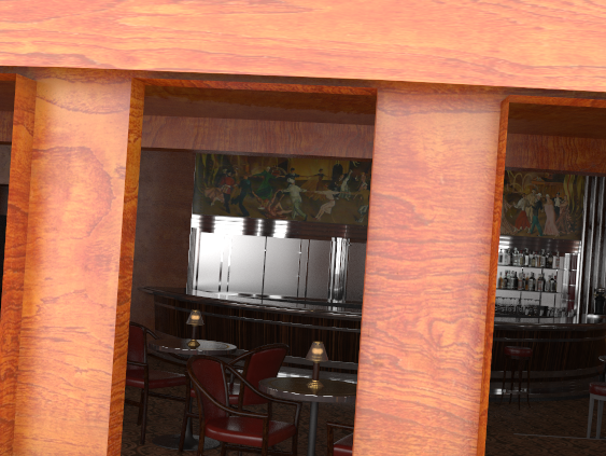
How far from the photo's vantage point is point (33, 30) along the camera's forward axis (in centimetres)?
325

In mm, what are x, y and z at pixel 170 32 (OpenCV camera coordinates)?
(-444, -652, 3189)

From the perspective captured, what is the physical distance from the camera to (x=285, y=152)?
5.84 m

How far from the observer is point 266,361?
6.47 meters

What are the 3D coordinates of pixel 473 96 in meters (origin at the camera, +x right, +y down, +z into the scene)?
(0.58, -0.45, 3.31)

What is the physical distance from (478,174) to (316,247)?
12170 millimetres

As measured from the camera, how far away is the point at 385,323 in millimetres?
3313

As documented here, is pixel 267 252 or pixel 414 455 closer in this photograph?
pixel 414 455

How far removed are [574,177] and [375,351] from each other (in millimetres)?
13000

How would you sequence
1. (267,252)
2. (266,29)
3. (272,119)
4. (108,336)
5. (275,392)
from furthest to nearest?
(267,252)
(272,119)
(275,392)
(108,336)
(266,29)

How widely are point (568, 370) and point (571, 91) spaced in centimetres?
1077

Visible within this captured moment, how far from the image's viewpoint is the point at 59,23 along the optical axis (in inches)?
127

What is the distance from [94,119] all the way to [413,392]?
1.50 m

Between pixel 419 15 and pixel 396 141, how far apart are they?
1.46 feet

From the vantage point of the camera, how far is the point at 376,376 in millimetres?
3312

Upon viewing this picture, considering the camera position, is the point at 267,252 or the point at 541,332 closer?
the point at 541,332

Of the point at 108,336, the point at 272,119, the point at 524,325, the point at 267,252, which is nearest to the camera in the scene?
the point at 108,336

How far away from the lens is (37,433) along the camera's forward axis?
3452mm

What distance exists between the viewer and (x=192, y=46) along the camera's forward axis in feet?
10.4

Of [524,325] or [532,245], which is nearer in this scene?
[524,325]

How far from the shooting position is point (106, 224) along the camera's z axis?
3.43m

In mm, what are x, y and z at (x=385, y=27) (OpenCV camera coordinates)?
(266, -646, 3108)

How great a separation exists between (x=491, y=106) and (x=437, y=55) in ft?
1.06
